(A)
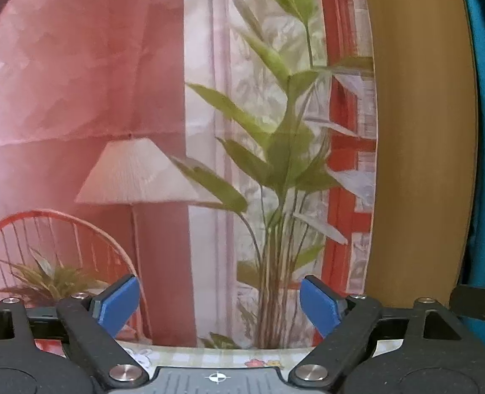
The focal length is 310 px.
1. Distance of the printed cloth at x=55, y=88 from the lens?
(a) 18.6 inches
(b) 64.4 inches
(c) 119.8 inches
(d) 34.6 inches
(a) 18.6 inches
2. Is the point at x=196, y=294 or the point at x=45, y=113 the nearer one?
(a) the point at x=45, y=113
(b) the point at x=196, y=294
(a) the point at x=45, y=113
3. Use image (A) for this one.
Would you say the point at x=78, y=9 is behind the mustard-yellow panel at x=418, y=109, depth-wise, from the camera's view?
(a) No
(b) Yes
(a) No
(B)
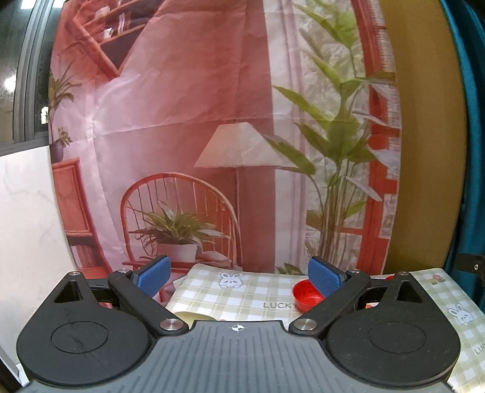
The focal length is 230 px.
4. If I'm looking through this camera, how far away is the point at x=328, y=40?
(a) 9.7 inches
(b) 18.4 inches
(b) 18.4 inches
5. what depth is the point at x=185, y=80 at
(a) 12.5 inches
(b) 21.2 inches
(b) 21.2 inches
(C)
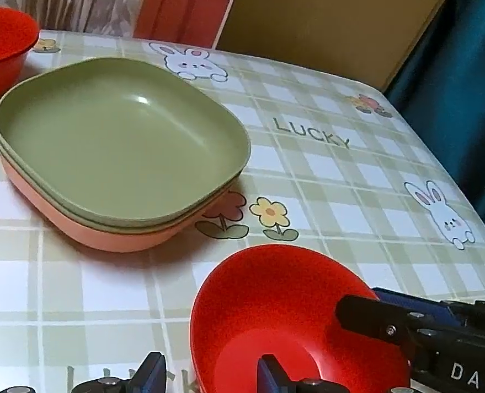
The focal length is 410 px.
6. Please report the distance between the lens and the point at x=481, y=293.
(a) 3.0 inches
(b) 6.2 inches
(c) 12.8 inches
(c) 12.8 inches
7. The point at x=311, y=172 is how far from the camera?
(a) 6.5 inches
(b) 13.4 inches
(b) 13.4 inches
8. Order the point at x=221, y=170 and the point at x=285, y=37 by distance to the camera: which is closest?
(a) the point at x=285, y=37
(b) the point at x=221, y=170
(b) the point at x=221, y=170
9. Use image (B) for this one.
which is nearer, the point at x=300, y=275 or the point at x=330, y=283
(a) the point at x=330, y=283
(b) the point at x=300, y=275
(a) the point at x=330, y=283
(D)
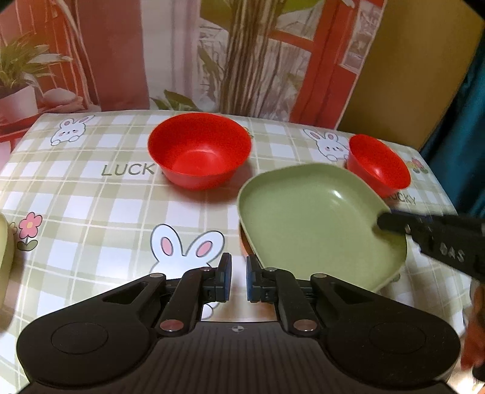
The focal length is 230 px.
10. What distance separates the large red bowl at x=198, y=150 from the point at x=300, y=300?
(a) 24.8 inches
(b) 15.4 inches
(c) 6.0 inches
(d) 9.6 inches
(d) 9.6 inches
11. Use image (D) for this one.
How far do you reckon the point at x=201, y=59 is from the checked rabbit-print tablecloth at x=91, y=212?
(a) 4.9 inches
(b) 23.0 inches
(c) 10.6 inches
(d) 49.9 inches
(c) 10.6 inches
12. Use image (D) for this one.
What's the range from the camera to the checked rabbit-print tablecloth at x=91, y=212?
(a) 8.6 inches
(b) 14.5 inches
(a) 8.6 inches
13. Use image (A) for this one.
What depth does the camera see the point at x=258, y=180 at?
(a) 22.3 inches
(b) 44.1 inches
(a) 22.3 inches
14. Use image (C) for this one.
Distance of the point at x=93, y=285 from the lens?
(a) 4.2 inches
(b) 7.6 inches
(b) 7.6 inches
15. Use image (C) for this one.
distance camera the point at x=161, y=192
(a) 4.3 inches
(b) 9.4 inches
(b) 9.4 inches
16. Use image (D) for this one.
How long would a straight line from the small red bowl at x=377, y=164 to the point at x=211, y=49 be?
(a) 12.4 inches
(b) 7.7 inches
(a) 12.4 inches
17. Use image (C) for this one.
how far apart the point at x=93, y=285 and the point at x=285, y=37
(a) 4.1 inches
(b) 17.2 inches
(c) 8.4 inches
(b) 17.2 inches
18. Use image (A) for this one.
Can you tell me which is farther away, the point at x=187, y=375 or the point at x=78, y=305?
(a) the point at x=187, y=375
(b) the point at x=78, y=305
(b) the point at x=78, y=305
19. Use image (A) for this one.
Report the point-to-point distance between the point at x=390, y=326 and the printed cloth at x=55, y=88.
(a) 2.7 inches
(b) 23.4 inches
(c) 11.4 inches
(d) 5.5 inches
(b) 23.4 inches
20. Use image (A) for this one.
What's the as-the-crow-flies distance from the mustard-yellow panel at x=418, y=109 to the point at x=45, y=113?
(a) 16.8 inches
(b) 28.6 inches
(b) 28.6 inches
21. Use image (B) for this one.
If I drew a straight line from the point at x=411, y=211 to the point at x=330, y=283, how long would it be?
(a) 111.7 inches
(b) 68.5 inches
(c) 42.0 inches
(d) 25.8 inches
(d) 25.8 inches
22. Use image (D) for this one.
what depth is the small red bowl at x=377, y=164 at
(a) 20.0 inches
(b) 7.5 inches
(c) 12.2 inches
(c) 12.2 inches
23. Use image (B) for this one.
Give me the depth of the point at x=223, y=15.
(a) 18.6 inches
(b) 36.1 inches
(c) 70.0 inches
(a) 18.6 inches
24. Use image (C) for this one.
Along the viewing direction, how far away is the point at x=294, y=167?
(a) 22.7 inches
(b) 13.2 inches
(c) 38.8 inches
(b) 13.2 inches
